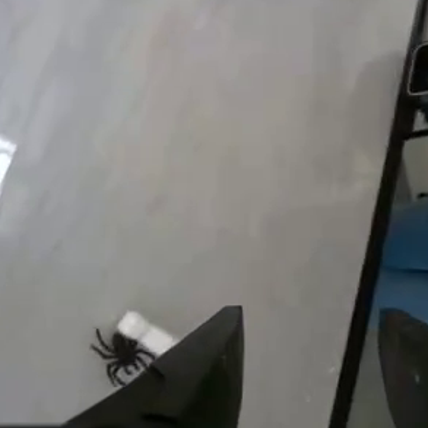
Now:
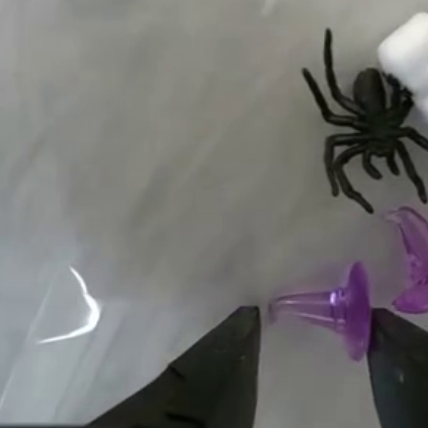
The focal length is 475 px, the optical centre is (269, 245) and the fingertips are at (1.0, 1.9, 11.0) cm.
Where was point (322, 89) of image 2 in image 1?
[100, 348]
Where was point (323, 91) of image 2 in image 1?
[100, 349]
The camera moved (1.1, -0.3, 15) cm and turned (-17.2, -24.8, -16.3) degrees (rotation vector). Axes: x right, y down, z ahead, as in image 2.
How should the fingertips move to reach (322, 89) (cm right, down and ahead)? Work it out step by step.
Match in image 1: (100, 348)
Lens distortion: small
Without the rotation = (100, 348) rotated by (17.2, 24.8, 16.3) degrees = (311, 182)
Disparity in y = 182 - 89 = 93 px
Pixels from centre = 182 - 245 = -63 px
Depth = (focal length * move down - pixels from centre * move ahead) / disparity = (475 * (-0.3) - (-63) * 15) / 93 = (-142.5 - (-945)) / 93 = 802.5 / 93 = 8.6 cm
Right of the camera = (x - centre x) * depth / focal length = (322 - 269) * 8.6 / 475 = 1.0 cm
Down from the camera = (y - centre y) * depth / focal length = (89 - 245) * 8.6 / 475 = -2.8 cm
Offset = (right, down, depth) - fingertips = (1.0, -2.8, 8.6) - (1.0, 1.9, 11.0) = (0.0, -4.7, -2.4) cm
Between the fingers? no
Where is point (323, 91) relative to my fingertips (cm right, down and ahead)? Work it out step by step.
Match in image 1: (100, 349)
Lens distortion: small
Without the rotation = (100, 349) rotated by (17.2, 24.8, 16.3) degrees = (311, 183)
Disparity in y = 183 - 91 = 92 px
Pixels from centre = 183 - 245 = -62 px
Depth = (focal length * move down - pixels from centre * move ahead) / disparity = (475 * (-0.3) - (-62) * 15) / 92 = (-142.5 - (-930)) / 92 = 787.5 / 92 = 8.6 cm
Right of the camera = (x - centre x) * depth / focal length = (323 - 269) * 8.6 / 475 = 1.0 cm
Down from the camera = (y - centre y) * depth / focal length = (91 - 245) * 8.6 / 475 = -2.8 cm
Offset = (right, down, depth) - fingertips = (1.0, -2.8, 8.6) - (1.0, 1.9, 11.0) = (0.0, -4.7, -2.4) cm
Between the fingers? no
